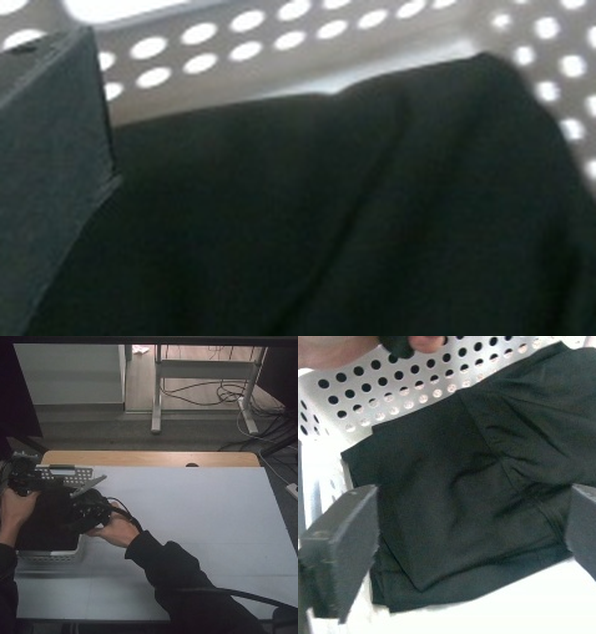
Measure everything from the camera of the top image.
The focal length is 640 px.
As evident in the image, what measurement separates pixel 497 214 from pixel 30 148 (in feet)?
0.45

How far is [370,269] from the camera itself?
17.0 cm

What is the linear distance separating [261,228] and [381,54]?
0.280 feet

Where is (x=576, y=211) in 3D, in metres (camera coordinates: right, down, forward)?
(0.080, 0.012, 0.181)

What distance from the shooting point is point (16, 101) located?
0.08 metres

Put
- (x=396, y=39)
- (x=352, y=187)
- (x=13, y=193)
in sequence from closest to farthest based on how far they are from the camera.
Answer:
(x=13, y=193) < (x=352, y=187) < (x=396, y=39)

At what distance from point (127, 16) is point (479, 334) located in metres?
0.13

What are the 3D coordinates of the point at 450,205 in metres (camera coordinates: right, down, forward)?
(0.044, 0.010, 0.183)

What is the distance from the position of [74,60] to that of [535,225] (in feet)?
0.46

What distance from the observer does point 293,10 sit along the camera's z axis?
0.19 meters

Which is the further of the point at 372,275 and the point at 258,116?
the point at 258,116

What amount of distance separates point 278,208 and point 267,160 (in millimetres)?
15

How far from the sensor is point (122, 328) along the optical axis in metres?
0.16

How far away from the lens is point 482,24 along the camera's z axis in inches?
8.76

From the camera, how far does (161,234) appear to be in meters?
0.17

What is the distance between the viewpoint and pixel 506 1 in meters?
0.21

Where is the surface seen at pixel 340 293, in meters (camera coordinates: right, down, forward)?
(0.011, 0.032, 0.166)

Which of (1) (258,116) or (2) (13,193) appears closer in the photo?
(2) (13,193)

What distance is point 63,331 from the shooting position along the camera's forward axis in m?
0.15

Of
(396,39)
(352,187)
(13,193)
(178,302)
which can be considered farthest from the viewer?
(396,39)

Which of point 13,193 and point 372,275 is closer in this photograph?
point 13,193

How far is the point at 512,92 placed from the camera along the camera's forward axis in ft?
0.65

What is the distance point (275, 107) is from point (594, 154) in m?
0.10
